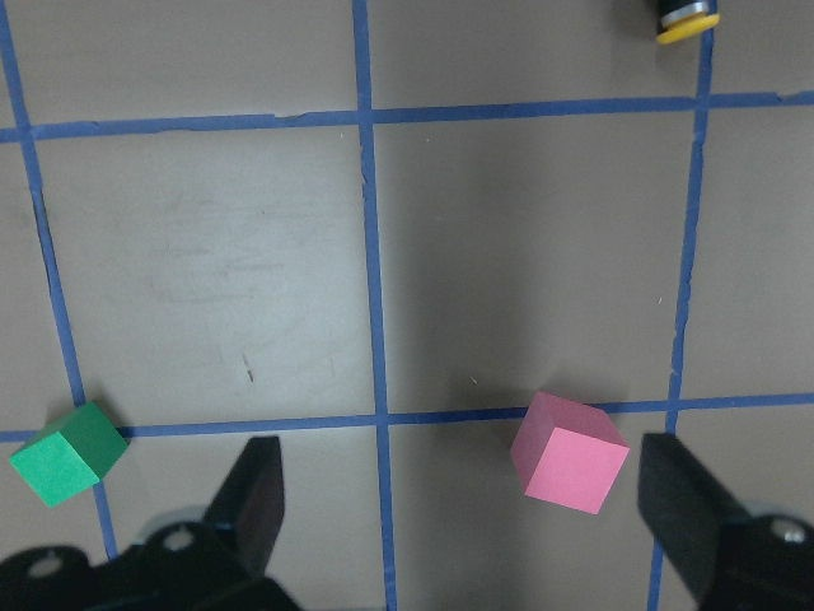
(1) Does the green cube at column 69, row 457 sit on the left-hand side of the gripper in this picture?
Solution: Yep
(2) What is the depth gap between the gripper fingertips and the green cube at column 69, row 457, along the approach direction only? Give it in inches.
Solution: 9.8 inches
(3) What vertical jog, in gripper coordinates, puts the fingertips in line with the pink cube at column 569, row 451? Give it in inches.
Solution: Down 4.9 inches
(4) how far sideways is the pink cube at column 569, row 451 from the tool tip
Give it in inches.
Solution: Right 3.7 inches
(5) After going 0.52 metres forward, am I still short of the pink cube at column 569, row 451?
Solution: Nope
